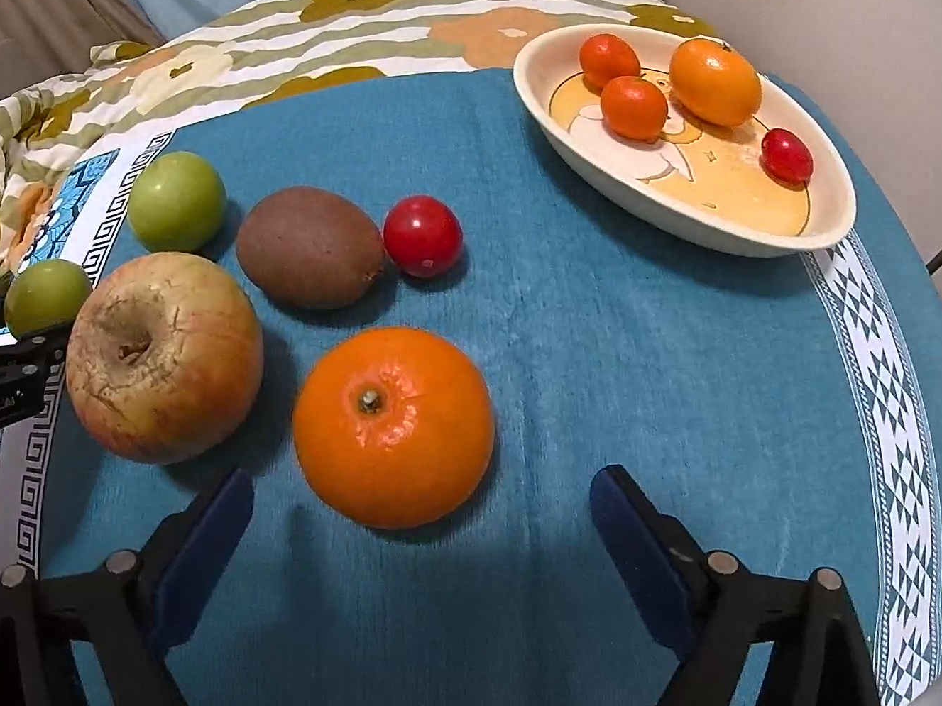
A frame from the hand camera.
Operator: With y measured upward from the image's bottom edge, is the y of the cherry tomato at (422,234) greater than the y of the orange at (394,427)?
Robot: Yes.
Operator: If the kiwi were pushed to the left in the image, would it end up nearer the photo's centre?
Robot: No.
